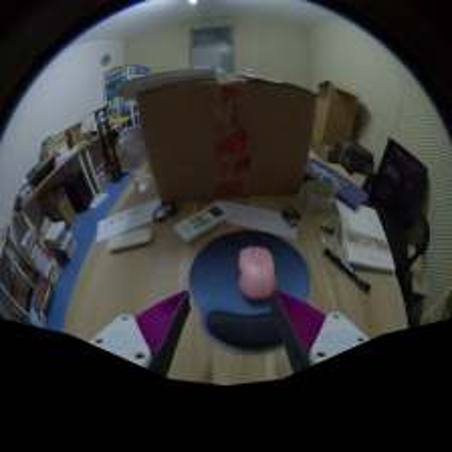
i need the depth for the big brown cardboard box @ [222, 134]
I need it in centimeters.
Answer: 35.5 cm.
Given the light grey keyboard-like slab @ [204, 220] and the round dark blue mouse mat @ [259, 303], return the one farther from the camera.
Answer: The light grey keyboard-like slab.
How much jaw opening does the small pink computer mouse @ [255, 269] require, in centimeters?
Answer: 5.7 cm.
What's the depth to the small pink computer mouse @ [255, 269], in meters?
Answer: 0.281 m.
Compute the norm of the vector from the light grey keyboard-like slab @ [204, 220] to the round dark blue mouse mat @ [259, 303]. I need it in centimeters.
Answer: 21.9 cm.
